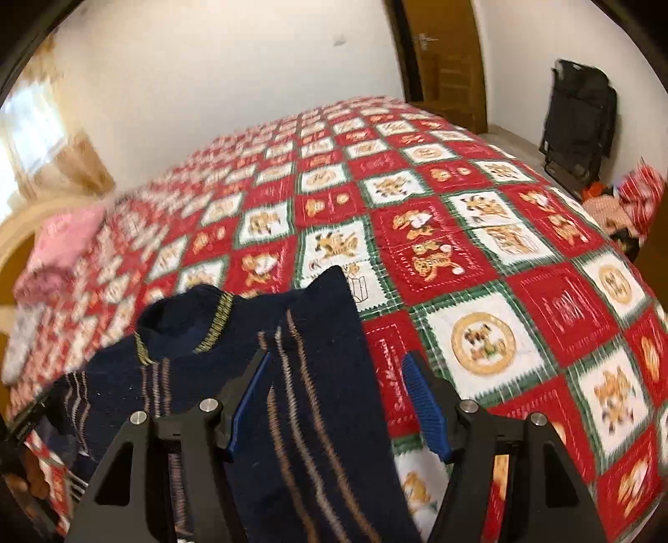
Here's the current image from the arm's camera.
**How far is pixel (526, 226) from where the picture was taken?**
Roughly 23 cm.

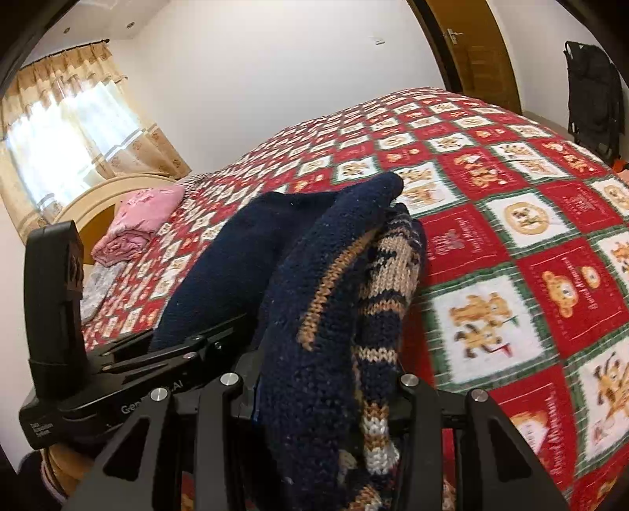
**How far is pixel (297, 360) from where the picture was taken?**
Roughly 7 cm.

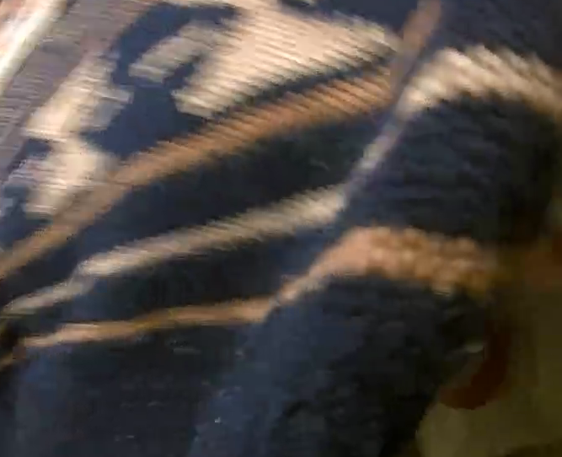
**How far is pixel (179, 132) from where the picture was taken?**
Roughly 11 cm.

